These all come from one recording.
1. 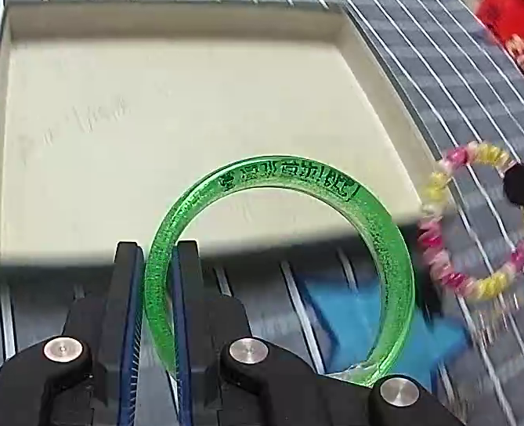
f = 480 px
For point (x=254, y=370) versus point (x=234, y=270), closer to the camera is point (x=254, y=370).
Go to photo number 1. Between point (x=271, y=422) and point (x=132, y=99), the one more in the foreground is point (x=271, y=422).
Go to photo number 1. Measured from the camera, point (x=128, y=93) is 31.5 cm away.
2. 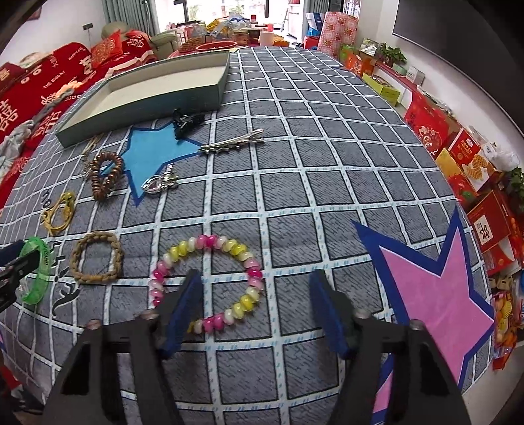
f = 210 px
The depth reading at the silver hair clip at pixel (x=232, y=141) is 18.1 cm.
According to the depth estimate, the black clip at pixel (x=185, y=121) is 18.9 cm from the camera.
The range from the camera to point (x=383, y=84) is 132.8 cm.
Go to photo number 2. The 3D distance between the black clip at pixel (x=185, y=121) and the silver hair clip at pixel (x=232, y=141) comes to 6.0 cm.
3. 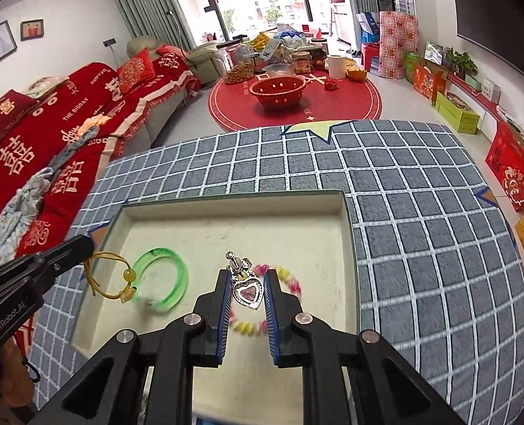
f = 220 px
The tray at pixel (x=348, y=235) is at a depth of 19.2 cm.
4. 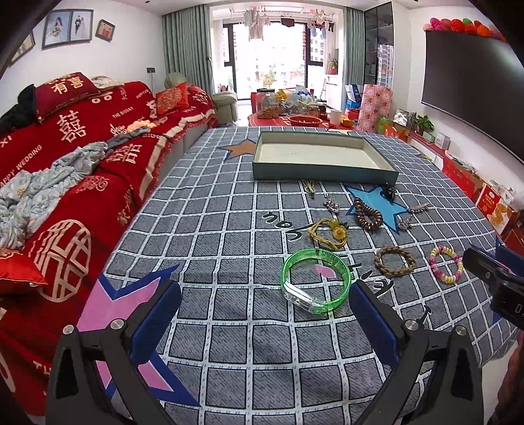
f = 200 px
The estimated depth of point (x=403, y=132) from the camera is 180.4 cm.
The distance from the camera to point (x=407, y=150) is 53.4 cm.
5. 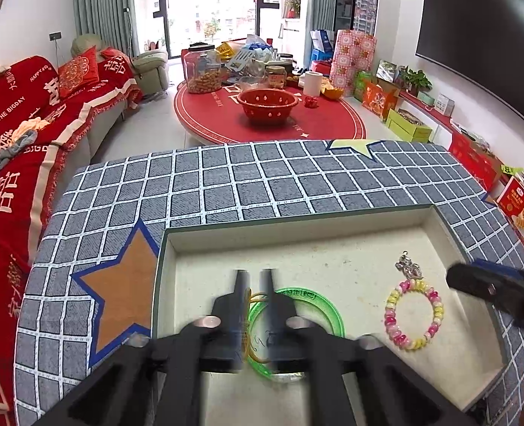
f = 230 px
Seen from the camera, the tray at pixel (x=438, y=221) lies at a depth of 21.0 cm.
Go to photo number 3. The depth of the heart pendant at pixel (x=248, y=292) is 11.8 cm.
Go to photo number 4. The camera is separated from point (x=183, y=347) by 14.9 cm.
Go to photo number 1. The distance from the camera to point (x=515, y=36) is 151.1 cm.
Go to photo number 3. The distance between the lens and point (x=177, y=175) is 33.6 cm.
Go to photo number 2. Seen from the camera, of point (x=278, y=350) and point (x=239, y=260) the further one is point (x=239, y=260).
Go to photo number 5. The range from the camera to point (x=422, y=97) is 157.8 cm.
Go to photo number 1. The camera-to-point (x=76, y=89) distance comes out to 30.4 cm.
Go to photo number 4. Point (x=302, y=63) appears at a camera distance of 356.4 cm.
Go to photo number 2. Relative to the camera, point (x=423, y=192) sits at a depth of 16.7 cm.
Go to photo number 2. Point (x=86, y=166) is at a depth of 17.6 cm.
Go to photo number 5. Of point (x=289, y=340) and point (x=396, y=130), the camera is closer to point (x=289, y=340).
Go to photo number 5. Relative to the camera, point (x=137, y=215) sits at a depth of 24.0 cm.
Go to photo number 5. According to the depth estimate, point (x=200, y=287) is 18.4 cm from the camera.
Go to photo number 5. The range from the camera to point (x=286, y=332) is 7.4 cm.
